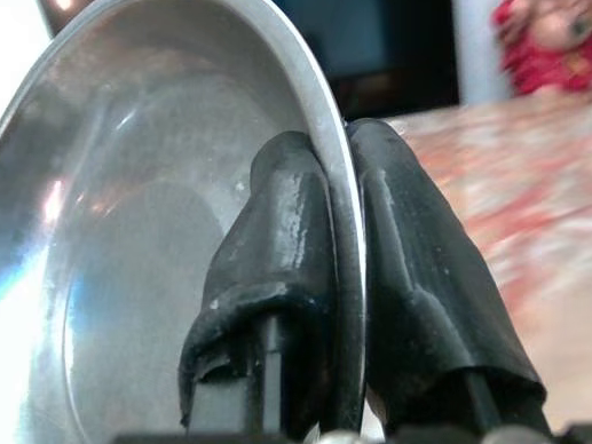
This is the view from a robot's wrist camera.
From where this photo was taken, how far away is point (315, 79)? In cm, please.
That's 7.8 centimeters.
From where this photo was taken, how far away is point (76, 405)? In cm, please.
That's 16.2 centimeters.
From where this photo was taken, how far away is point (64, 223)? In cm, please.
That's 18.5 centimeters.
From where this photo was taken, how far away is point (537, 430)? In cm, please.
That's 6.5 centimeters.
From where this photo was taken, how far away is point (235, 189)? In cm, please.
That's 12.7 centimeters.
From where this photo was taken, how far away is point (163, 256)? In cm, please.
That's 14.4 centimeters.
